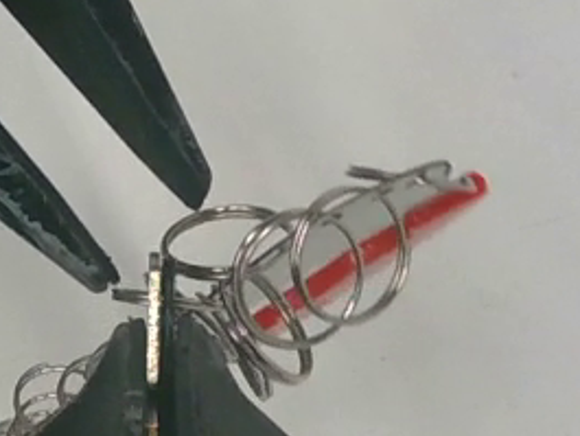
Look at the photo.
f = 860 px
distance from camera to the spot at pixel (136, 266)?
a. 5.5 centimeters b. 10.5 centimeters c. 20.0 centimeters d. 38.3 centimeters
d
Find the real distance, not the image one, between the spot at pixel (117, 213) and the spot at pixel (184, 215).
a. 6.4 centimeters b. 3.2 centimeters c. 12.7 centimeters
b
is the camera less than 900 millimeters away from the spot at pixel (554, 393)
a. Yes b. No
a
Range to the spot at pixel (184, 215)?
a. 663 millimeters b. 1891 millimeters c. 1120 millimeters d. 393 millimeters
d
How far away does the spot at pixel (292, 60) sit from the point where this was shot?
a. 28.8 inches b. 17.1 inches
b
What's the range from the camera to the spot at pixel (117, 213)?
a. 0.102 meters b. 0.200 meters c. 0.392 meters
c
